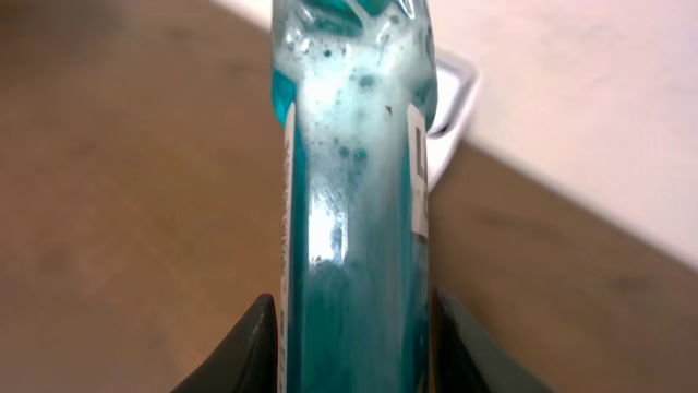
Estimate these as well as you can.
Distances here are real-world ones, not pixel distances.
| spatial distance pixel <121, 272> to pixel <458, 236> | 266 millimetres |
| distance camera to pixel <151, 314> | 220 millimetres |
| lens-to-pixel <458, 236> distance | 321 millimetres |
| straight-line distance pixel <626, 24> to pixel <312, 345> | 337 millimetres |
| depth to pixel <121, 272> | 232 millimetres |
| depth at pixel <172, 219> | 265 millimetres |
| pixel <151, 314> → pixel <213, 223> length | 77 millimetres |
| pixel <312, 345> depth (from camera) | 69 millimetres |
